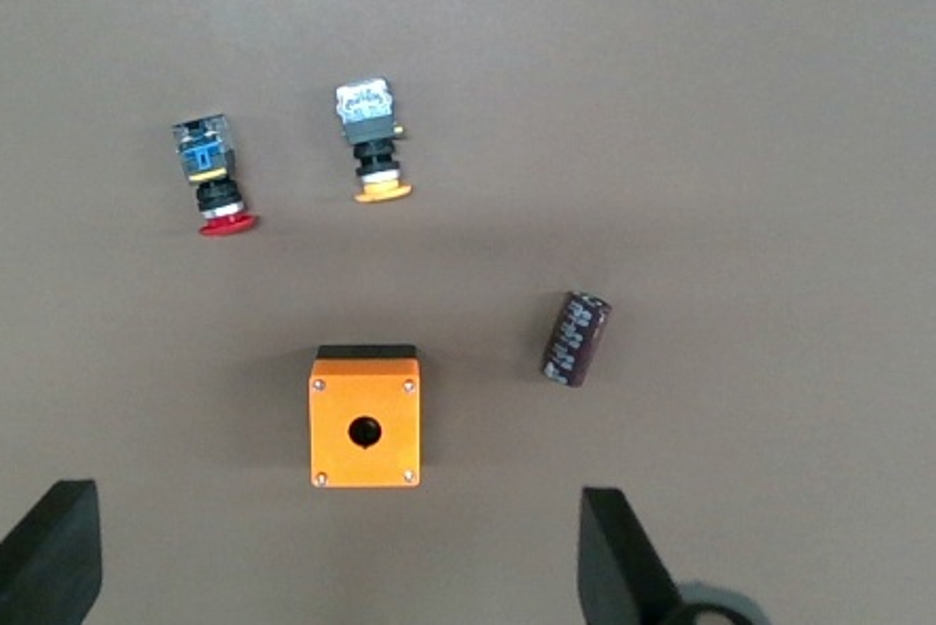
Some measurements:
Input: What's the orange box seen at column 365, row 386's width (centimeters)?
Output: approx. 7.1 centimetres
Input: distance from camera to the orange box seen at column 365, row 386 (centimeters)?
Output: approx. 53.8 centimetres
